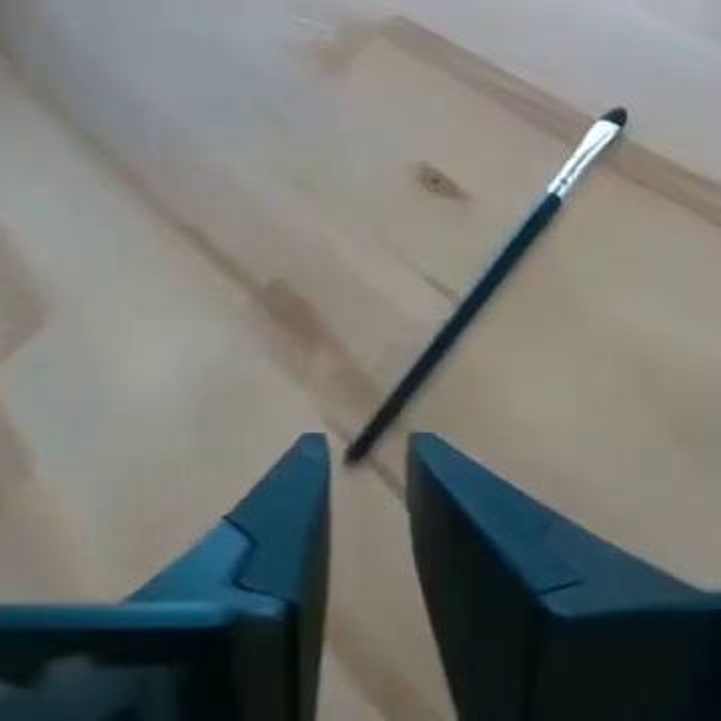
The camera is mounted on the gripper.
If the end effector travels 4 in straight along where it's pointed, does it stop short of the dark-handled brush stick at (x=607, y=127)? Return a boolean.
true
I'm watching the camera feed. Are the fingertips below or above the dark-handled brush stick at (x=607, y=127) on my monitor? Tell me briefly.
The fingertips appear below the dark-handled brush stick at (x=607, y=127) in the 2D image.
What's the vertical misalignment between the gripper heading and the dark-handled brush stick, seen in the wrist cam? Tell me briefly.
Shift 2.0 in up to line up.
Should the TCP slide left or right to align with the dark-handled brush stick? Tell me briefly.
Right.
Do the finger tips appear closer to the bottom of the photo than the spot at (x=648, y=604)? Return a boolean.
False.
